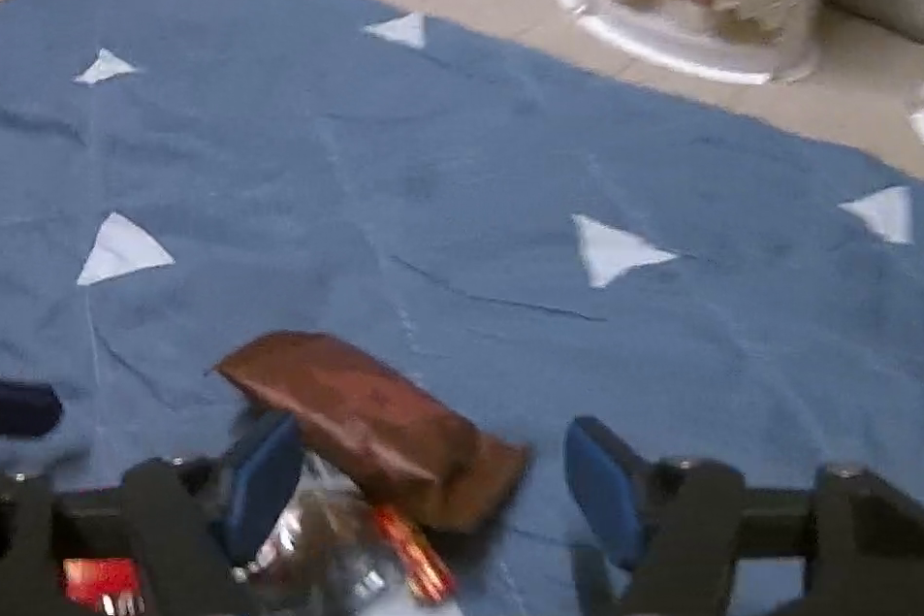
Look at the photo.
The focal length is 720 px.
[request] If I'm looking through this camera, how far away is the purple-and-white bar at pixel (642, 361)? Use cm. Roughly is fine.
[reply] This image doesn't seem to have a purple-and-white bar in it.
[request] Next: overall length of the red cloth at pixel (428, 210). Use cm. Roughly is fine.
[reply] I can't answer that: there isn't a red cloth in the photo.
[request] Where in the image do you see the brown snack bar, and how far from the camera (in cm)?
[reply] (372, 424), 19 cm
